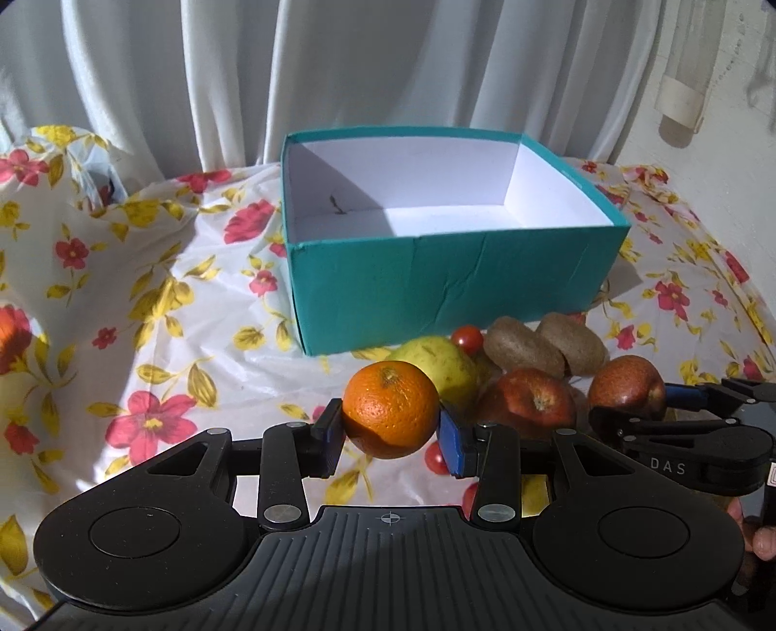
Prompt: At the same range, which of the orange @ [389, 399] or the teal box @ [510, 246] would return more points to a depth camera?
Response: The teal box

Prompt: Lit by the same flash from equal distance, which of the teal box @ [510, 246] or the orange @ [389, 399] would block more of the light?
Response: The teal box

